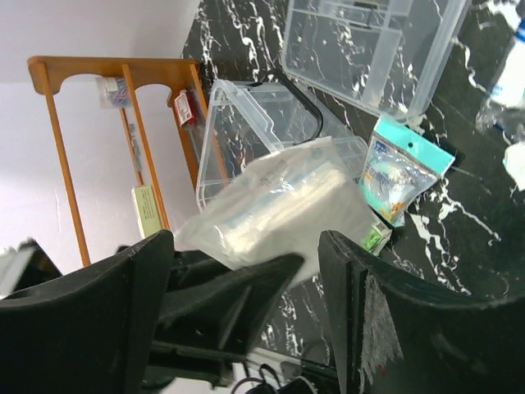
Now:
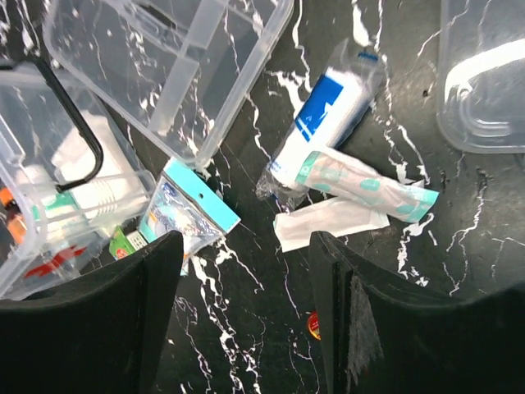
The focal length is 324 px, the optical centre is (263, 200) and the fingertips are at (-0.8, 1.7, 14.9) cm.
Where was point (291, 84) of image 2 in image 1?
[506, 7]
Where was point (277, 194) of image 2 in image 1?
[502, 121]
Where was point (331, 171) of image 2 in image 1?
out of view
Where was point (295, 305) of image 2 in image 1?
out of view
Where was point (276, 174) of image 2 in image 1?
[497, 98]
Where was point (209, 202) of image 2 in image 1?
[419, 149]
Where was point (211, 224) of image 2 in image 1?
[424, 169]
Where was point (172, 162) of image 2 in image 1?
[381, 120]
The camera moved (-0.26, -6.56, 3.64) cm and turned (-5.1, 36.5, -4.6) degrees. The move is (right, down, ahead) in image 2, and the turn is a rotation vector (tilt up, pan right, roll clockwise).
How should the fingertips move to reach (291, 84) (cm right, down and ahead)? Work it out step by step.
Match in image 1: (506, 7)
Lens distortion: small
With the camera's turn undone = (506, 7) rotated by (5.1, -36.5, 4.6) degrees = (282, 23)
Shift in y = 23 − 84 = -61 px
Pixels from centre = 23 − 200 = -177 px
Depth = (focal length × move down − pixels from centre × move ahead) / shift = (324 × (-6.56) − (-177) × 3.64) / (-61) = (-2125.44 − (-644.28)) / (-61) = -1481.16 / (-61) = 24.3 cm
Right of the camera = (x − centre x) × depth / focal length = (291 − 263) × 24.3 / 324 = 2.1 cm
Down from the camera = (y − centre y) × depth / focal length = (84 − 200) × 24.3 / 324 = -8.7 cm
From the fingertips = (right, down, depth) − fingertips = (2.1, -8.7, 24.3) − (-0.8, 1.7, 14.9) = (2.9, -10.4, 9.4) cm
Between the fingers? no
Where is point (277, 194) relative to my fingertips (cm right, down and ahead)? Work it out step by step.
Match in image 1: (502, 121)
Lens distortion: small
With the camera's turn undone = (502, 121) rotated by (5.1, -36.5, 4.6) degrees = (270, 117)
Shift in y = 117 − 194 = -77 px
Pixels from centre = 117 − 200 = -83 px
Depth = (focal length × move down − pixels from centre × move ahead) / shift = (324 × (-6.56) − (-83) × 3.64) / (-77) = (-2125.44 − (-302.12)) / (-77) = -1823.32 / (-77) = 23.7 cm
Right of the camera = (x − centre x) × depth / focal length = (277 − 263) × 23.7 / 324 = 1.0 cm
Down from the camera = (y − centre y) × depth / focal length = (194 − 200) × 23.7 / 324 = -0.4 cm
From the fingertips = (right, down, depth) − fingertips = (1.0, -0.4, 23.7) − (-0.8, 1.7, 14.9) = (1.8, -2.1, 8.8) cm
Between the fingers? no
